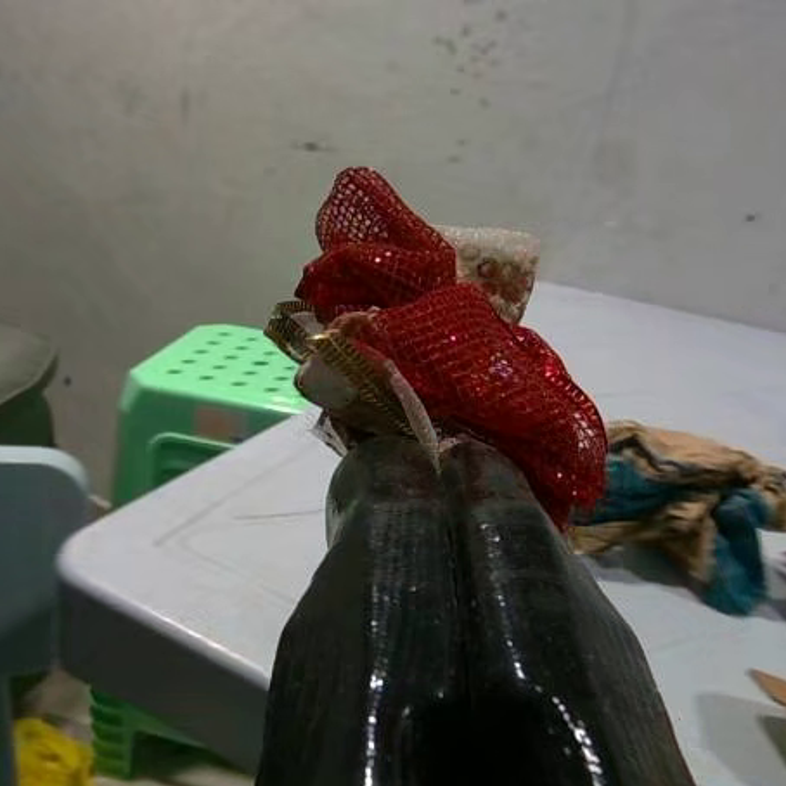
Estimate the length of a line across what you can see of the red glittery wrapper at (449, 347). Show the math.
True size ≈ 6.7 cm
Endpoints: (317, 215), (598, 496)
Apparent size = √((598 - 317)² + (496 - 215)²) = 397 px
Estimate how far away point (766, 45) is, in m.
0.819
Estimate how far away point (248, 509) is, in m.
0.282
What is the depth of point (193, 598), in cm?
22.9
